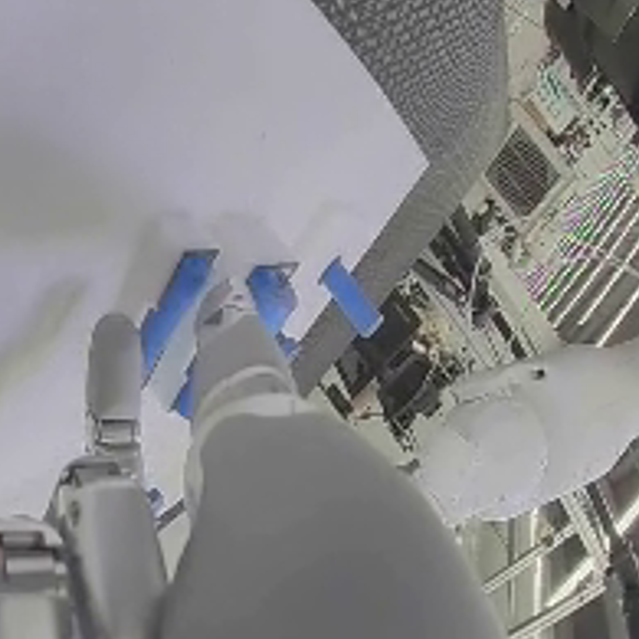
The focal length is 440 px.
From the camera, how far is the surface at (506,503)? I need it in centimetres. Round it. 39
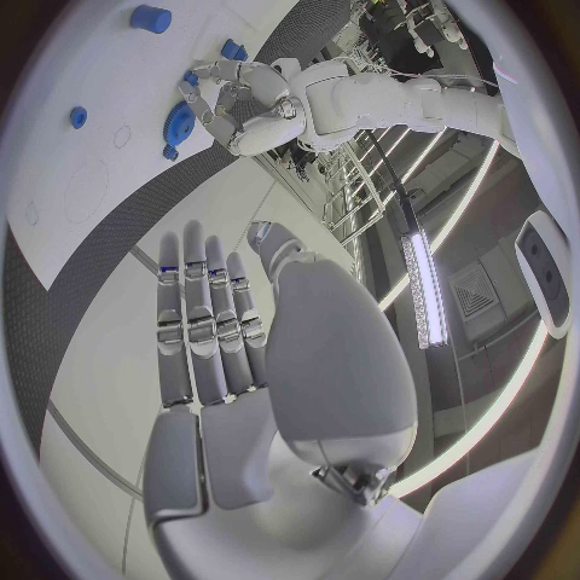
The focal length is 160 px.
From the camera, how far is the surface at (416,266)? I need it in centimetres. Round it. 52
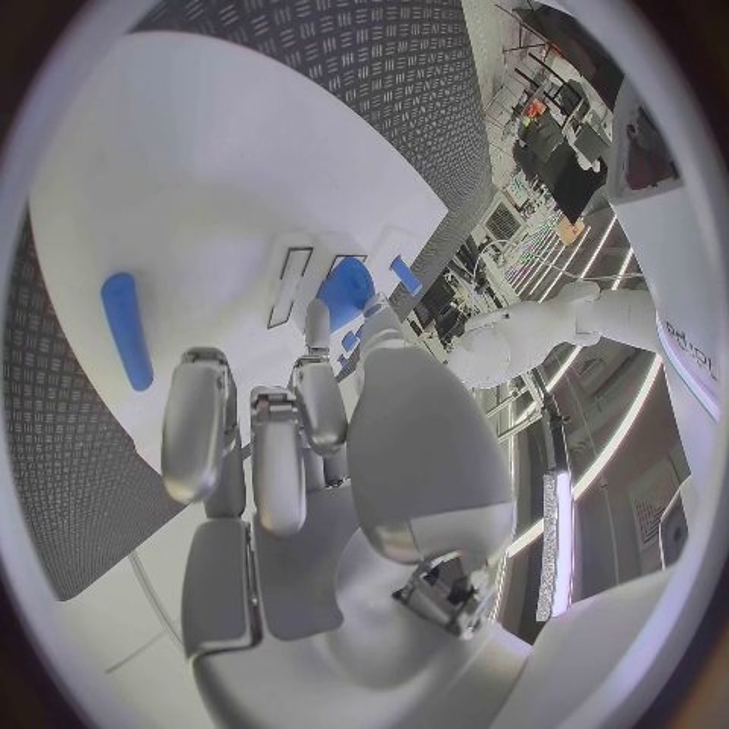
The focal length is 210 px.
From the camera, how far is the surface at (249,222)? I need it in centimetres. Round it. 8
